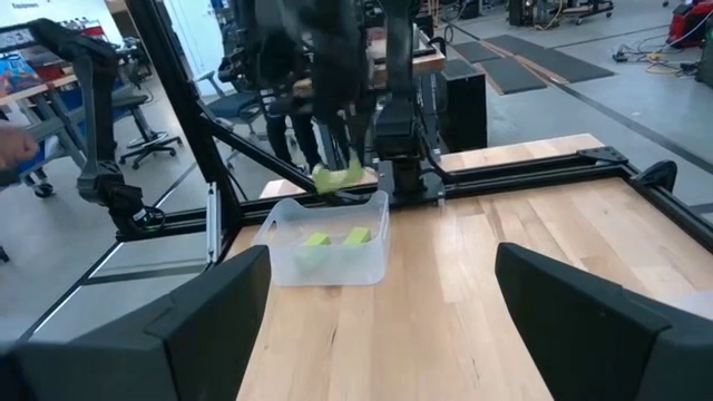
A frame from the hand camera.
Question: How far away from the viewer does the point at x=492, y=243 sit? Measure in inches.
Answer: Approximately 21.3 inches.

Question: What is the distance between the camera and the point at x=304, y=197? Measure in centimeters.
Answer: Around 72.1 centimeters.

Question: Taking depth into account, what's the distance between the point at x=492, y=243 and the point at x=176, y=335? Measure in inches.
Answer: Roughly 21.2 inches.

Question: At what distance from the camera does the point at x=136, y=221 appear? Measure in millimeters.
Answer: It's about 757 millimeters away.

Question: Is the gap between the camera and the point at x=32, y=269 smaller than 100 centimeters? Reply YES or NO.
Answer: NO.

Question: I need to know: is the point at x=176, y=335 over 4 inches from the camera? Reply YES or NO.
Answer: NO.

